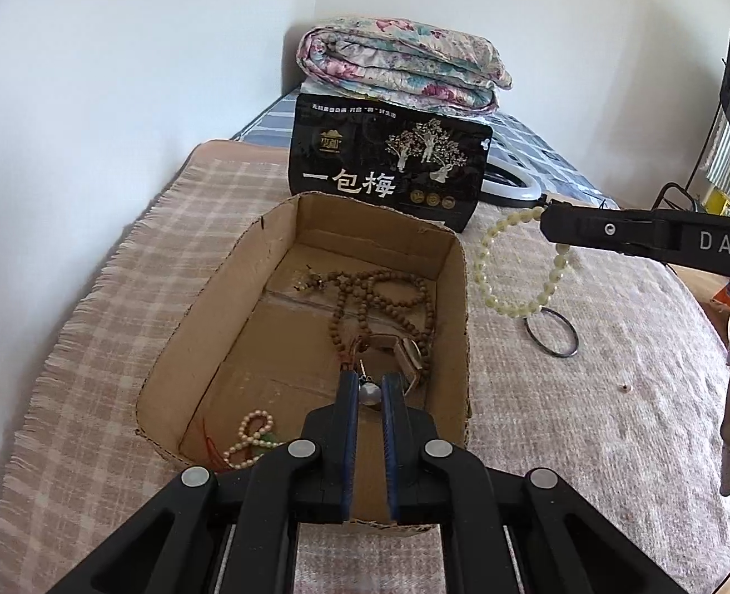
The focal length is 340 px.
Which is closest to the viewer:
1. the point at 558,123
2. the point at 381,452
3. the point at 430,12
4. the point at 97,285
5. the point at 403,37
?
the point at 381,452

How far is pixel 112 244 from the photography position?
0.316 m

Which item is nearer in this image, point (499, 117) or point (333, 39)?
point (333, 39)

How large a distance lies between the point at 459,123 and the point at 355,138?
4.79 inches

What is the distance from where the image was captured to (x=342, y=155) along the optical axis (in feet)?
1.231

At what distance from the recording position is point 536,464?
0.217 meters

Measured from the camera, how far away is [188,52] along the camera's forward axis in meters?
0.368

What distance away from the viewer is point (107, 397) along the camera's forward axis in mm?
198

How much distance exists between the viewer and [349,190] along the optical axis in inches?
15.58

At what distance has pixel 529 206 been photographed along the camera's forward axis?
53.8 cm

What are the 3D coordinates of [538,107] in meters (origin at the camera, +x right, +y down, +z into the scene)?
(0.892, -0.971, 1.405)

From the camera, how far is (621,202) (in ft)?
5.678

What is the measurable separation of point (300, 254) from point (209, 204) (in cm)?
17.0

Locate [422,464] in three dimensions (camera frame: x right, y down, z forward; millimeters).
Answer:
(14, 41, 76)

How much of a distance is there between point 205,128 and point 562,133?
1.766m

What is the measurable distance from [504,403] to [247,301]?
0.226 meters

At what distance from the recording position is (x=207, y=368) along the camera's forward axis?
21.8 cm

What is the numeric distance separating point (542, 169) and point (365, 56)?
0.657 m

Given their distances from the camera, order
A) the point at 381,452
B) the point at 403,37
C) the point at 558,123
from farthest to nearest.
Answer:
the point at 558,123
the point at 403,37
the point at 381,452

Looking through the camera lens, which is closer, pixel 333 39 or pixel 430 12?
pixel 333 39

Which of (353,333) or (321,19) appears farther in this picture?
(321,19)

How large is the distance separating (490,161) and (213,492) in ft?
2.512

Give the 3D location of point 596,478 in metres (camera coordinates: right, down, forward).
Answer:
(0.191, 0.151, 0.206)
